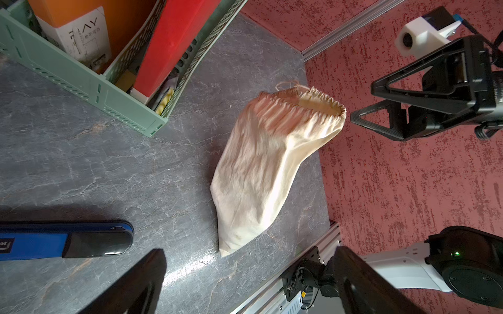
<question>Judged from the camera's view, is the sentence 'the blue stapler is not on the gripper's left' true or false?
A) true
B) false</question>
<answer>B</answer>
<question>In the camera's image, would moving the red folder straight to the right head it toward the blue stapler?
A) no
B) yes</question>
<answer>A</answer>
<question>If objects were handed over in order from the top of the image to the bottom, which of the red folder or the blue stapler would be handed over first?
A) the red folder
B) the blue stapler</question>
<answer>A</answer>
<question>Sweeping a ruler's edge bottom-to-top across the picture, which object does it meet first, the red folder or the blue stapler?
A) the red folder
B) the blue stapler</question>
<answer>B</answer>
